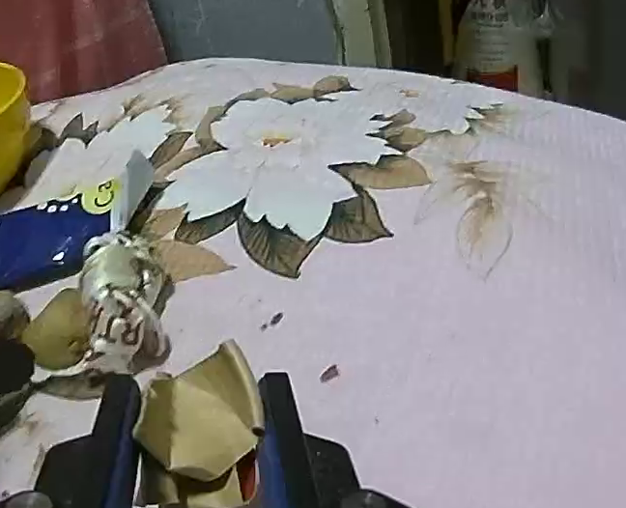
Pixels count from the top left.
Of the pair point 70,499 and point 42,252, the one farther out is point 42,252.
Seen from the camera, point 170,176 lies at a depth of 27 centimeters.
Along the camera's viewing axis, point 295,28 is 65 centimeters out.
